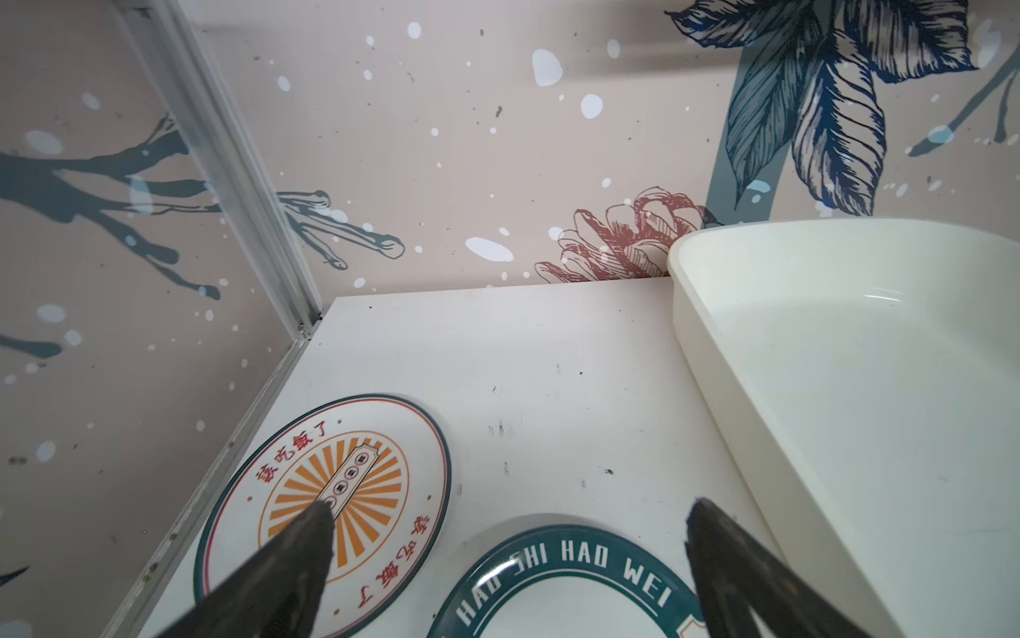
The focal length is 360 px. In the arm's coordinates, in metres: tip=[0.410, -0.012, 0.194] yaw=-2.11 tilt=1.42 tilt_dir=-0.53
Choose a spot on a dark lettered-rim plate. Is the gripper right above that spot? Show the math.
Dark lettered-rim plate: at (563, 552)
Spot straight below the gripper: below the image
Error right in the image ≈ 0.028 m
Error up in the image ≈ 0.060 m
Image right, in the arm's axes = (cos(yaw), sin(yaw)) = (cos(-2.11), sin(-2.11)) = (-0.513, -0.858)
Image up, in the arm's axes = (-sin(yaw), cos(yaw)) = (0.858, -0.513)
Move = error right · image right + error up · image up = 0.028 · (-0.513, -0.858) + 0.060 · (0.858, -0.513) = (0.037, -0.055) m
New position = tip + move = (0.410, -0.012) + (0.037, -0.055) = (0.447, -0.067) m
Length of the move = √(0.037² + (-0.055)²) = 0.066 m
Lined up (within 0.02 m)? 0.066 ≥ 0.02, so no
